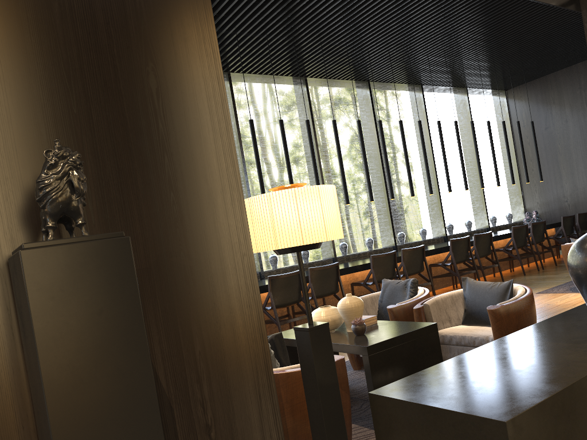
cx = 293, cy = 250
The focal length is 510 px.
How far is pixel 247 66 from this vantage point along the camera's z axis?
776 cm

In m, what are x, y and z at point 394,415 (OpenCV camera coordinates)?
(0.36, 0.59, 1.81)

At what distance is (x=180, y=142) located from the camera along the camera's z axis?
1.62m

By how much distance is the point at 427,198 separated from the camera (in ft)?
33.9

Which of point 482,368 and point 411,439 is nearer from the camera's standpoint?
point 411,439

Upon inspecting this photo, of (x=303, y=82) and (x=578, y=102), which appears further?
(x=578, y=102)

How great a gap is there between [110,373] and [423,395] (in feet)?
3.59

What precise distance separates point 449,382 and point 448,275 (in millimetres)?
6130

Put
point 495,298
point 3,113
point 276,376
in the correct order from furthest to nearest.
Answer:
1. point 495,298
2. point 276,376
3. point 3,113

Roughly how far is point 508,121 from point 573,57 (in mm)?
2161

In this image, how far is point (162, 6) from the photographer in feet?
5.35

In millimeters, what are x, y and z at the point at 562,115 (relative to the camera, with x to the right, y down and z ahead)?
(5917, -2967, 11180)

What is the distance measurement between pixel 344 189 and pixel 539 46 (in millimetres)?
4975

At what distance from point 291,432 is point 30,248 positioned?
1511 millimetres

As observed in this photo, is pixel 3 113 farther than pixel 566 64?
No

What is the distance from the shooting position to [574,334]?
2251mm

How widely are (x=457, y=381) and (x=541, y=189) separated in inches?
446

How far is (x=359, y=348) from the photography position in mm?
2750

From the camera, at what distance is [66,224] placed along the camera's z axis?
129 centimetres

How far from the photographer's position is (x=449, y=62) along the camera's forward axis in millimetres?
9249

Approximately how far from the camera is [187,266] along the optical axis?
1.60 meters

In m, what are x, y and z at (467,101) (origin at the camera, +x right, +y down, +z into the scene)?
(3.87, -3.32, 11.30)

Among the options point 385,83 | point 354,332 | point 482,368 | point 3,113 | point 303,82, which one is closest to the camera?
point 3,113
